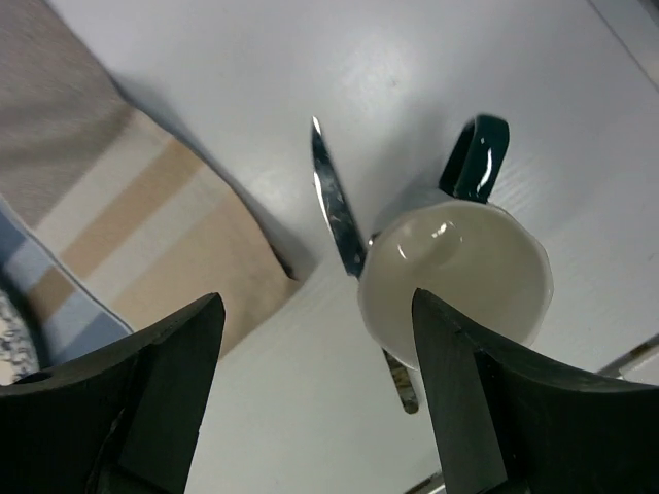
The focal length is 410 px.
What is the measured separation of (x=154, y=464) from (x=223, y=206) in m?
0.217

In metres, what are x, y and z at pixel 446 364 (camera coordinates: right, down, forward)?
(0.031, 0.031, 0.110)

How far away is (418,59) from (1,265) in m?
0.356

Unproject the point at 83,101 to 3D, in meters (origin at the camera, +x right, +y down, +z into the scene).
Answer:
(-0.175, -0.105, 0.284)

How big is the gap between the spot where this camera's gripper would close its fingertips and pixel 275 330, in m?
0.182

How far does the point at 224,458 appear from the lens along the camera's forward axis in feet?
1.182

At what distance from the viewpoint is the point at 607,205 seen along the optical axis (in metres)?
0.271

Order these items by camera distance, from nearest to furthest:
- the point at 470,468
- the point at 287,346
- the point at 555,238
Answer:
1. the point at 470,468
2. the point at 555,238
3. the point at 287,346

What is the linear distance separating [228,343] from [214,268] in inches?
2.34

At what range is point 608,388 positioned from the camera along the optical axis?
0.200 ft

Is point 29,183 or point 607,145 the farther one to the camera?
point 29,183

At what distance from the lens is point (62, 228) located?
1.018ft

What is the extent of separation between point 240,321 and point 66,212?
0.513 ft

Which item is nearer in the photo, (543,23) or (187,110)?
(543,23)

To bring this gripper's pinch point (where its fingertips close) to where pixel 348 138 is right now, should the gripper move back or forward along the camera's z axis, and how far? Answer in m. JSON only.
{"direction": "forward", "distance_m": 0.127}

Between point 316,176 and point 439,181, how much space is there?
0.084m

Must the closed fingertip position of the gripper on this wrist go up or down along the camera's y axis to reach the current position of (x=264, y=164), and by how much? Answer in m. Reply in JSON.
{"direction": "up", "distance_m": 0.080}

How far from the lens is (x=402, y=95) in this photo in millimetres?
265

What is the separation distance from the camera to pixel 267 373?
0.332 metres

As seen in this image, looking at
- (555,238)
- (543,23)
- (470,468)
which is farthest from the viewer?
(555,238)

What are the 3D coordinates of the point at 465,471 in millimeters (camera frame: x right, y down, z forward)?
(32, 52, 95)

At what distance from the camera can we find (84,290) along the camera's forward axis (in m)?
0.322

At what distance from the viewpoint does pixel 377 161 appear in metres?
0.278

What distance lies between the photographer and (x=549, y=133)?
26.2 centimetres

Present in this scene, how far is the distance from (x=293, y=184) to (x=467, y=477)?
0.226 m

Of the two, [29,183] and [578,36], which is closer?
[578,36]

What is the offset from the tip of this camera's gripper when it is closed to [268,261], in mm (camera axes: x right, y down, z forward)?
(-39, -11, 137)
